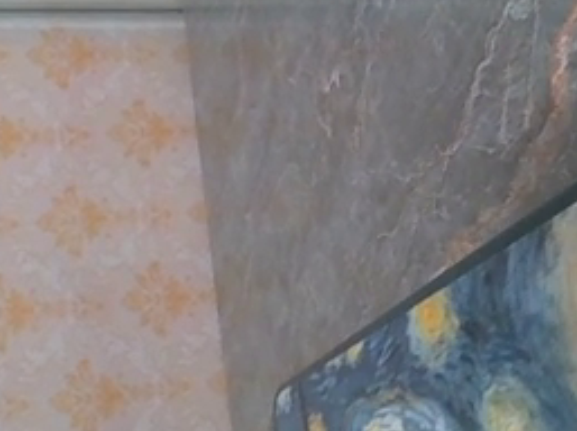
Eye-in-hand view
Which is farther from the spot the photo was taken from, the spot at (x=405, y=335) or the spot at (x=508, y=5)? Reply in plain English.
Between the spot at (x=405, y=335) and the spot at (x=508, y=5), the greater distance from the camera belongs to the spot at (x=508, y=5).

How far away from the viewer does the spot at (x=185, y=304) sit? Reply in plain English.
The scene depth at the spot at (x=185, y=304) is 28.2 inches.

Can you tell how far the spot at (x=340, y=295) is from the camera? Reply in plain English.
The depth of the spot at (x=340, y=295) is 15.6 inches.

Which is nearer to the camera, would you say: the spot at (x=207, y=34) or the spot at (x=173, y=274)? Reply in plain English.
In this photo, of the spot at (x=207, y=34) and the spot at (x=173, y=274), the one closer to the camera is the spot at (x=207, y=34).

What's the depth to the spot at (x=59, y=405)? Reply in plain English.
Judging by eye, the spot at (x=59, y=405) is 26.5 inches from the camera.

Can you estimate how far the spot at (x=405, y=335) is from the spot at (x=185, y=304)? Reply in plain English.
The spot at (x=185, y=304) and the spot at (x=405, y=335) are 22.8 inches apart.

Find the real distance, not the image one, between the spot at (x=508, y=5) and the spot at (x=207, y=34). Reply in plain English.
A straight line from the spot at (x=508, y=5) to the spot at (x=207, y=34) would be 15.3 inches long.

